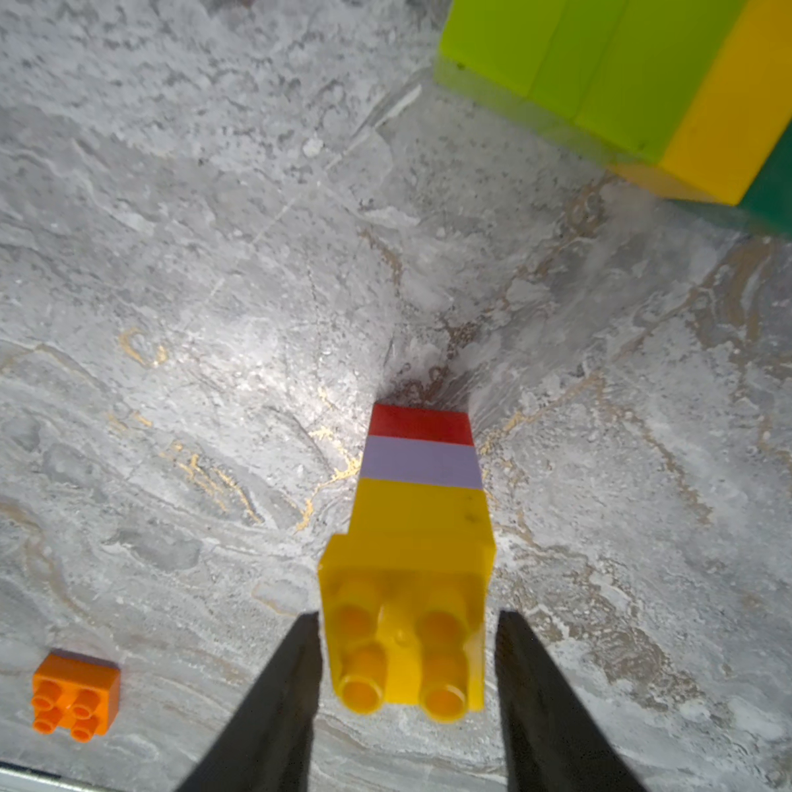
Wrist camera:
Question: If a finger tracing straight across the picture must touch the column before the block at (689, 89), does it start from the left or right?
Answer: Left.

Question: To bring the column into the middle of the view after focusing on the block at (689, 89), should I tell the operator to pan right or left?
Answer: Left.

